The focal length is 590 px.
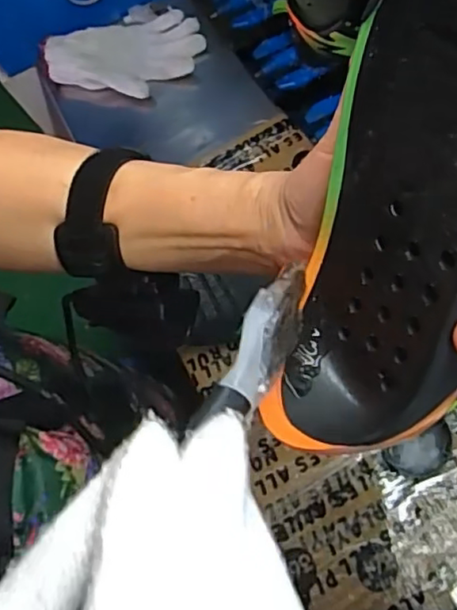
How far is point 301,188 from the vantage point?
24.1 cm

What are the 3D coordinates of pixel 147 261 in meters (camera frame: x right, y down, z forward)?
(-0.039, -0.026, 0.311)

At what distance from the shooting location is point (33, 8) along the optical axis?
0.75 meters

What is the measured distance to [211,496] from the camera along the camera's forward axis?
18.3 centimetres

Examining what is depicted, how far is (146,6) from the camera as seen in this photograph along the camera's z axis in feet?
2.58

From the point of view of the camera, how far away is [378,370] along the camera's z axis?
23.9 centimetres

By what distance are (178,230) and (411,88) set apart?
14.1 cm

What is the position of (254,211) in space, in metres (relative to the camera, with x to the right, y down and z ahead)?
(0.013, -0.045, 0.265)

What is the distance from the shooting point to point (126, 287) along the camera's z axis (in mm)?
339

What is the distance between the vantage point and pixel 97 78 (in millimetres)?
743

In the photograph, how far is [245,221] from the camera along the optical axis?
0.27 meters

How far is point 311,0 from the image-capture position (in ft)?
2.12

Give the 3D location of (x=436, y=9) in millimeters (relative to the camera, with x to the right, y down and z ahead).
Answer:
(66, -94, 165)

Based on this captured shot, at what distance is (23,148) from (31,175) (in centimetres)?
2.2

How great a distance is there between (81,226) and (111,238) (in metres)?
0.02
